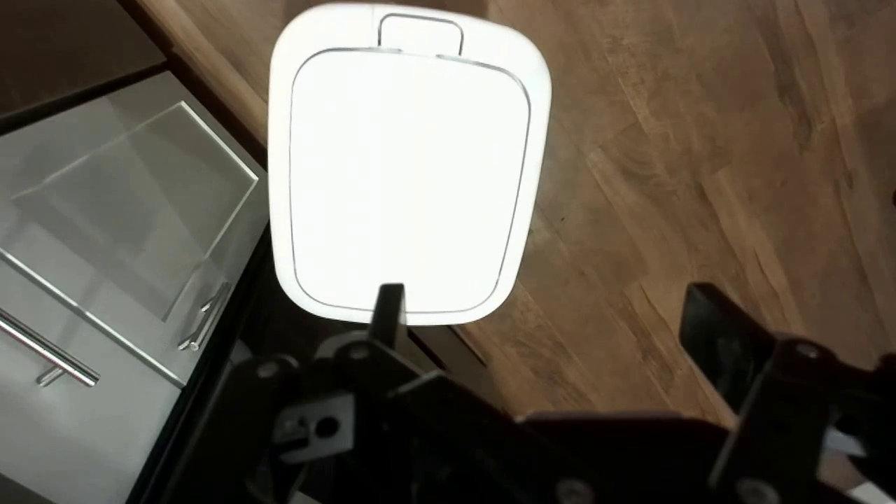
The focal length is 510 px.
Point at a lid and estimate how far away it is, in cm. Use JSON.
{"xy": [409, 100], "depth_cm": 55.4}
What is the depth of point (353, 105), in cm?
55.0
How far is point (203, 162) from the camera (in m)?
0.852
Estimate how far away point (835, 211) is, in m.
1.386
